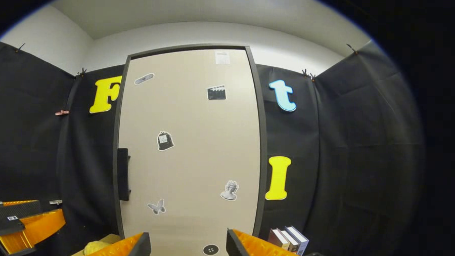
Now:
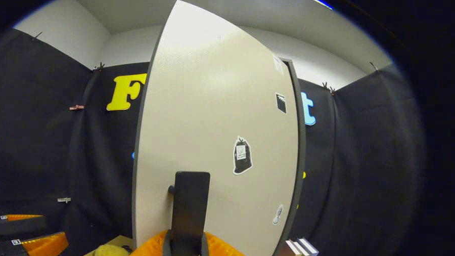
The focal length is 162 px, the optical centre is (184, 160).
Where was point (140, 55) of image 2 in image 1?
[120, 58]
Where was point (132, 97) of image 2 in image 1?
[113, 98]
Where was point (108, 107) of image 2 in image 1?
[91, 110]
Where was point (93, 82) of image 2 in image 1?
[76, 87]
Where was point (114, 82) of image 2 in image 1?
[95, 85]
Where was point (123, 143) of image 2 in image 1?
[104, 141]
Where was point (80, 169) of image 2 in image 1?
[69, 167]
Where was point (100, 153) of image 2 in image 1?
[85, 151]
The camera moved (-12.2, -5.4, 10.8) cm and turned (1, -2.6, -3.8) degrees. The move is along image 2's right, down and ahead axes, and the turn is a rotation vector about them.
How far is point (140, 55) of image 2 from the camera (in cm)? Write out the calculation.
Match in image 1: (120, 58)
Lens distortion: too large to triangulate
Depth by eye ≈ 102.7 cm
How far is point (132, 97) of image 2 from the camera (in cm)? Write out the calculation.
Match in image 1: (113, 98)
Lens distortion: too large to triangulate
Depth by eye ≈ 95.9 cm
